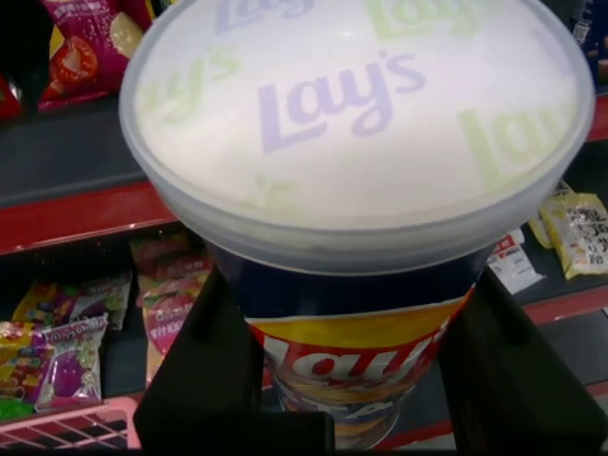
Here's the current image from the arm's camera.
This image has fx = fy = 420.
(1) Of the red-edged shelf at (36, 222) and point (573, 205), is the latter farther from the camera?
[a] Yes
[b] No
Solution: a
